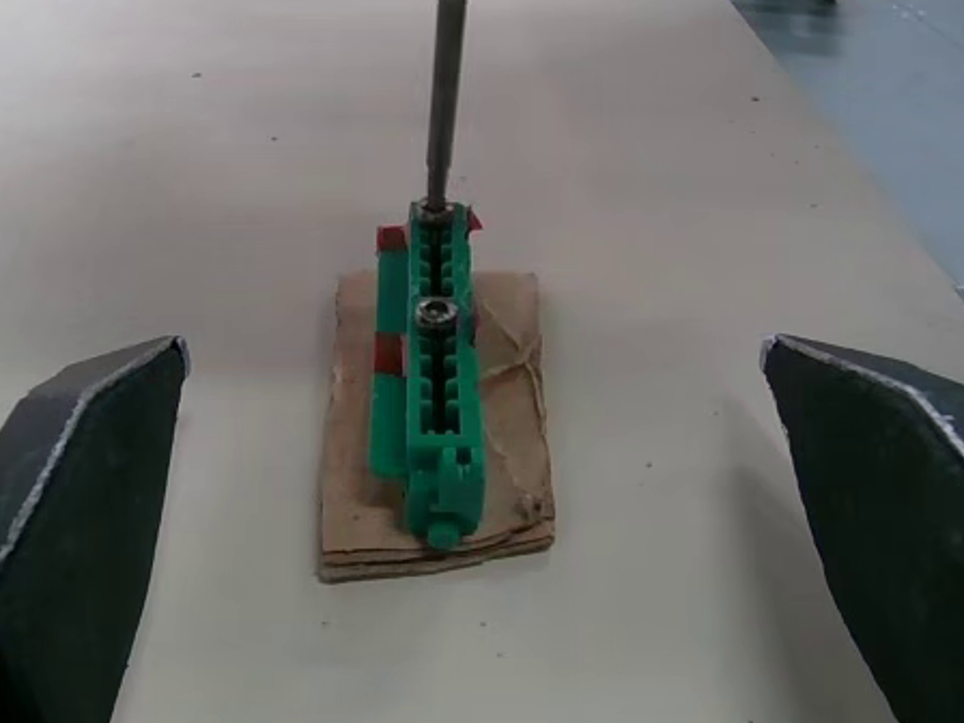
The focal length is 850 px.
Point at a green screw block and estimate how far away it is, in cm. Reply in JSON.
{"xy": [427, 405], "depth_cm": 9.5}
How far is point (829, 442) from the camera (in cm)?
8.6
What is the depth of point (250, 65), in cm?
19.0
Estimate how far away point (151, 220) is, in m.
0.148
